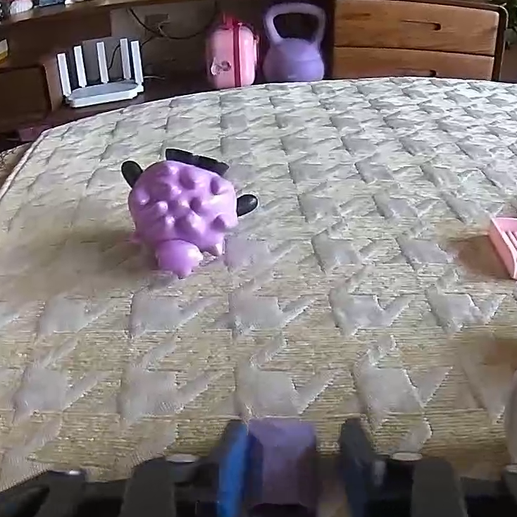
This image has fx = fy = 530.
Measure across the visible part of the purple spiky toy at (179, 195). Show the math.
True span ~ 5.4 cm
Opposite edges: (155, 162), (222, 254)
Span in the image = sqrt((222 - 155)**2 + (254 - 162)**2) = 114 px
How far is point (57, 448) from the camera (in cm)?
16.6
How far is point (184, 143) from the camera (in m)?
0.37
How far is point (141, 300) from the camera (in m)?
0.23
